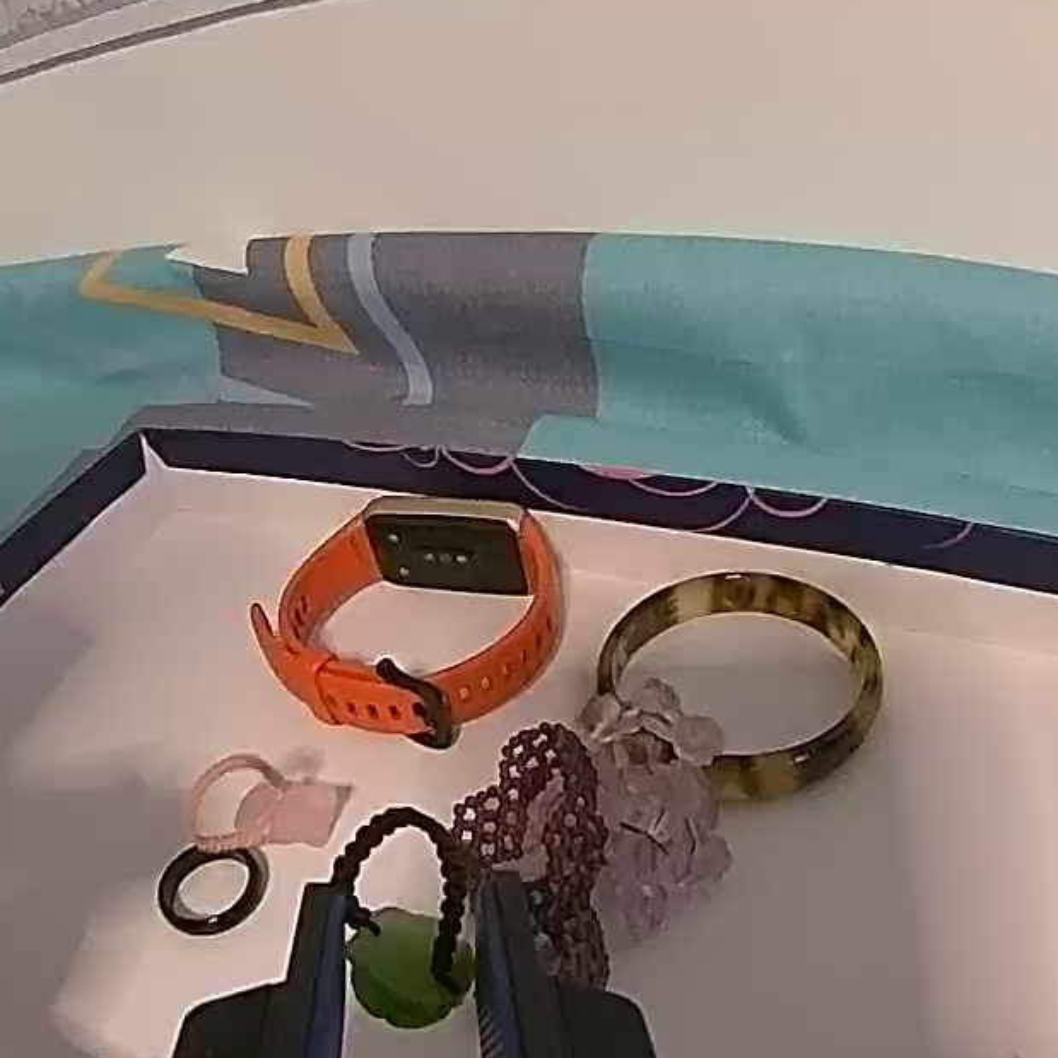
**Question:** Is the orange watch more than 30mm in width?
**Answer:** Yes

